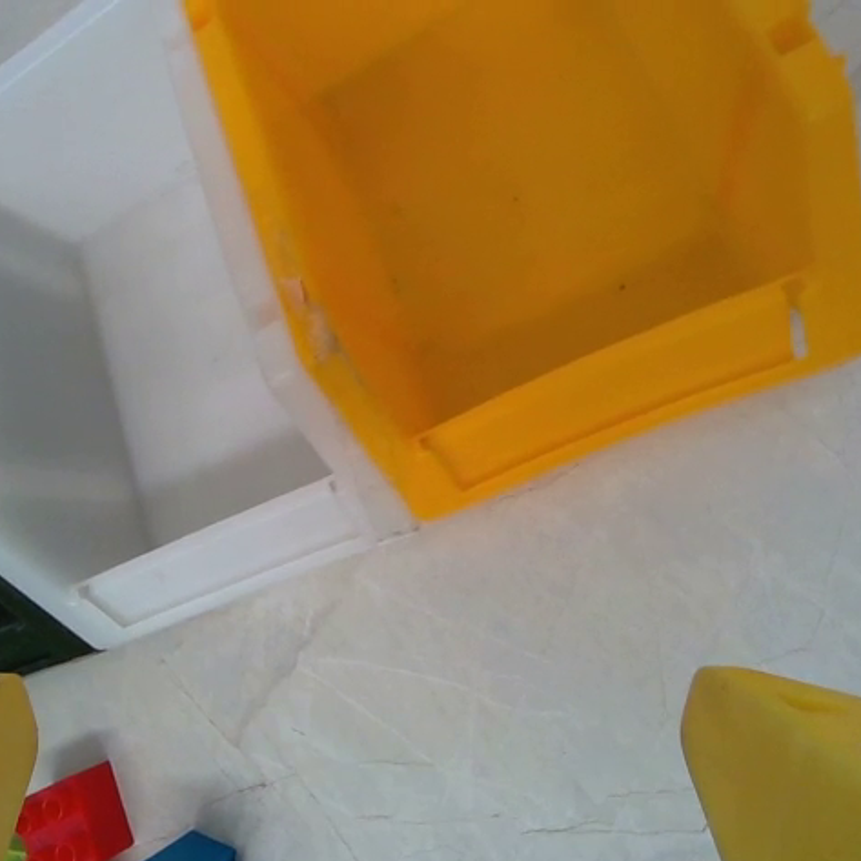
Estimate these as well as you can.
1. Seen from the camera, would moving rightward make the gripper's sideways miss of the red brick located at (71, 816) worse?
Yes
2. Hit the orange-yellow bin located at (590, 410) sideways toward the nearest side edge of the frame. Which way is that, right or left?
Right
